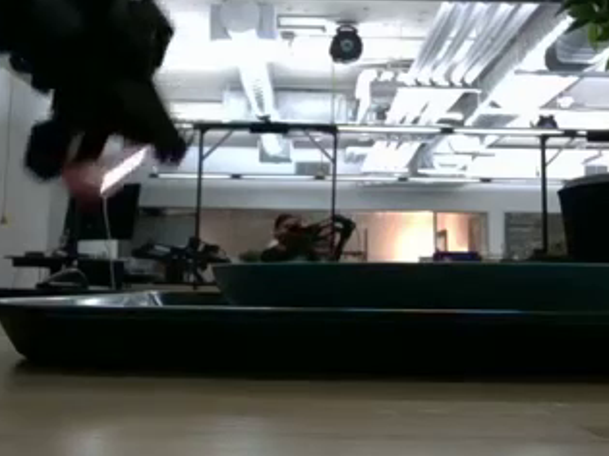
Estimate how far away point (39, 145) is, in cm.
45.3
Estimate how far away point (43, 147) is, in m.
0.452
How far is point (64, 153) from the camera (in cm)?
48.4
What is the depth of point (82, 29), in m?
0.419
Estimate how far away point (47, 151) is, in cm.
45.2
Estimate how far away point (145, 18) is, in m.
0.474
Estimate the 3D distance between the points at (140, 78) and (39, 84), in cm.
6.8
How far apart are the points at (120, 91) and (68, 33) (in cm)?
5.2
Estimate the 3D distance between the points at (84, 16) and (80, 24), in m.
0.009
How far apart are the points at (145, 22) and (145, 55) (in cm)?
5.0
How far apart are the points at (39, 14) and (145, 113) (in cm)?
9.4
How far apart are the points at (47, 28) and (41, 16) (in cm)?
0.9
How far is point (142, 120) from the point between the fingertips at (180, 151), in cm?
3.4
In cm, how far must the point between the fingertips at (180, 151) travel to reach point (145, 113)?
3.5
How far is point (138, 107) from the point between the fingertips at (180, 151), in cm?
4.1
